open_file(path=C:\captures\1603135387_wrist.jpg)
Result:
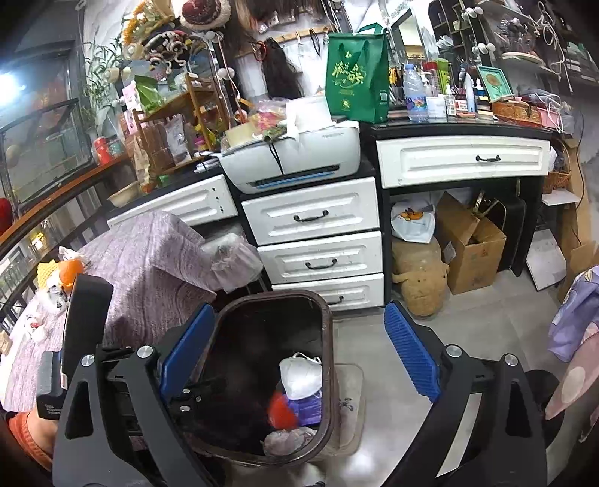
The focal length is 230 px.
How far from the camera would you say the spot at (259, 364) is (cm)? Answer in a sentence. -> The spot at (259, 364) lies at roughly 47.5cm from the camera.
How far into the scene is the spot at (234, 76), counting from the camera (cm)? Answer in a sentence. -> Seen from the camera, the spot at (234, 76) lies at a depth of 79.5cm.
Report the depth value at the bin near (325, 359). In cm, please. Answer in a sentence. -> In camera coordinates, the bin near (325, 359) has a depth of 27.9cm.
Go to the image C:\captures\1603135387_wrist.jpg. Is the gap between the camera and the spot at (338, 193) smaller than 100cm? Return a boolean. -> true
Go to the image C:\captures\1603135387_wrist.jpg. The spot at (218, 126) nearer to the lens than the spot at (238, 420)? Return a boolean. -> false
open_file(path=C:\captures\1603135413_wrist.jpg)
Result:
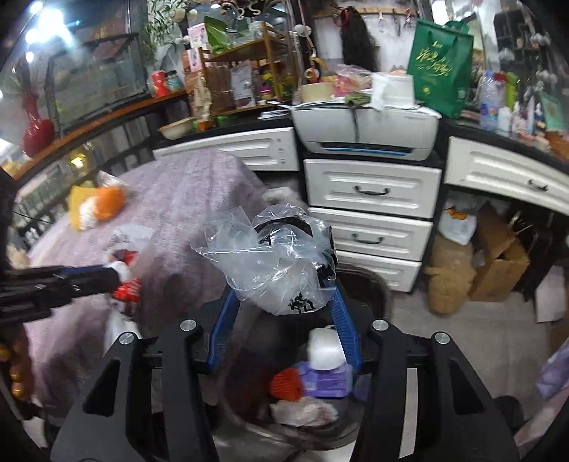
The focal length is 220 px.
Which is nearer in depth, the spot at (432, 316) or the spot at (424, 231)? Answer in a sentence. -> For the spot at (432, 316) versus the spot at (424, 231), closer to the camera is the spot at (424, 231).
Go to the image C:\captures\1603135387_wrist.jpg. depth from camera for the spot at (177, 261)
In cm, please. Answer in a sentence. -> The distance between the camera and the spot at (177, 261) comes out to 35.8cm.
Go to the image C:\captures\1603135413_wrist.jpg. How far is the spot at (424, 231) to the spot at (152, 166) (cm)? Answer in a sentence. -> Going straight from the spot at (424, 231) to the spot at (152, 166) covers 93.4cm.
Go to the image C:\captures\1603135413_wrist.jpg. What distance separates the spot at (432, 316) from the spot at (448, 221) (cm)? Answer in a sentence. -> Between the spot at (432, 316) and the spot at (448, 221), the distance is 40.7cm.
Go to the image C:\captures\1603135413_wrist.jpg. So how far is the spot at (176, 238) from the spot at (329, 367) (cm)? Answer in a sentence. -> The vector from the spot at (176, 238) to the spot at (329, 367) has a length of 43.8cm.
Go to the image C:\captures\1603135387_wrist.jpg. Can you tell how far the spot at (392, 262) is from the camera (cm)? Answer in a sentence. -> The picture puts the spot at (392, 262) at a depth of 80.3cm.
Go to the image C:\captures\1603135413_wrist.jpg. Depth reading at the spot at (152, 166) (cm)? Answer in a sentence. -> The spot at (152, 166) is at a depth of 61.8cm.
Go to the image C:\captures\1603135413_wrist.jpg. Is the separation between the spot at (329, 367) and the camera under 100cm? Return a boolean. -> true
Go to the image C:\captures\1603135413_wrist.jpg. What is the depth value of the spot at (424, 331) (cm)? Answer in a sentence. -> The camera is separated from the spot at (424, 331) by 68.7cm.
